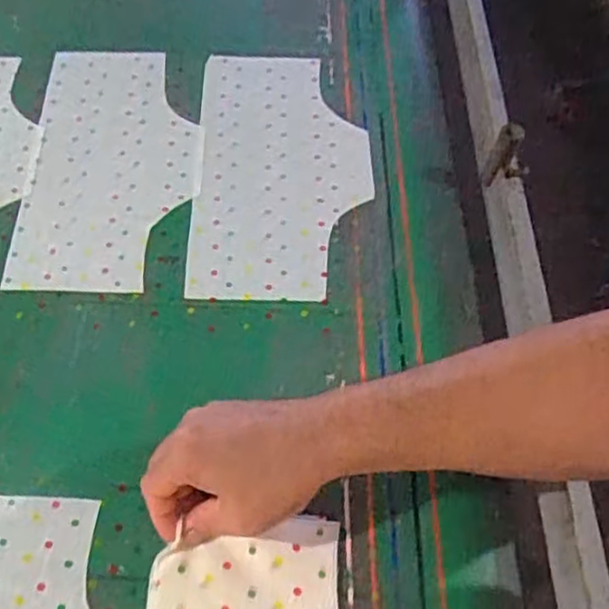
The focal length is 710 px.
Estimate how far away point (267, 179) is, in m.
0.679
